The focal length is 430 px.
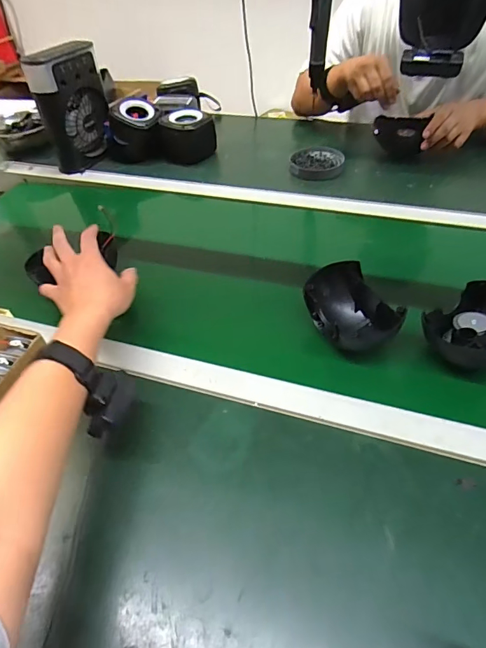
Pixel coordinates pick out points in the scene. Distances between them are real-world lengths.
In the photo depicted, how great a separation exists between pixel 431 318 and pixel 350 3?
0.84 metres

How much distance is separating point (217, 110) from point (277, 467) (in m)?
1.05

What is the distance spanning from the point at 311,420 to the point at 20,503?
296mm

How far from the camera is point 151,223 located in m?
1.17

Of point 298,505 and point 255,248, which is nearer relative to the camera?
point 298,505

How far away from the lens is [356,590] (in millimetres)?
367

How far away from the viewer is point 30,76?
83.7 centimetres

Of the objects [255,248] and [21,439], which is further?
[255,248]

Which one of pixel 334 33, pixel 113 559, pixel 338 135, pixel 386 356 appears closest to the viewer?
pixel 113 559

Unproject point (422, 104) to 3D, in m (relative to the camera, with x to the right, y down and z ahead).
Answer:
(0.429, -0.526, 1.020)

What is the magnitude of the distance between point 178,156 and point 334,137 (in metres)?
0.45

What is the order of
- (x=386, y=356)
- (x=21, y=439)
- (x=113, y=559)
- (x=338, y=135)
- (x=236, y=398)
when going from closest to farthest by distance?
1. (x=21, y=439)
2. (x=113, y=559)
3. (x=236, y=398)
4. (x=386, y=356)
5. (x=338, y=135)

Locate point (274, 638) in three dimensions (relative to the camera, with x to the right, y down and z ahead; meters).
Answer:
(0.026, 0.255, 0.345)

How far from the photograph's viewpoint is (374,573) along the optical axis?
1.234 ft

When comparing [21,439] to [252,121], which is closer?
[21,439]

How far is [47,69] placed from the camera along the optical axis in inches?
32.74

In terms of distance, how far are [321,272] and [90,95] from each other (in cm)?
72.7

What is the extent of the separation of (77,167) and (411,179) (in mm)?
763

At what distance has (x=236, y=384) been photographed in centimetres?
52.0

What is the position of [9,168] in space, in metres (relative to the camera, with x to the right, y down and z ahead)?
(-0.548, -0.365, 0.999)

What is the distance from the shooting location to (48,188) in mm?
1024

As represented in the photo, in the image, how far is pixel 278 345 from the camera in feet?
2.15

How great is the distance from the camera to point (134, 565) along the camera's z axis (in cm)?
38.9
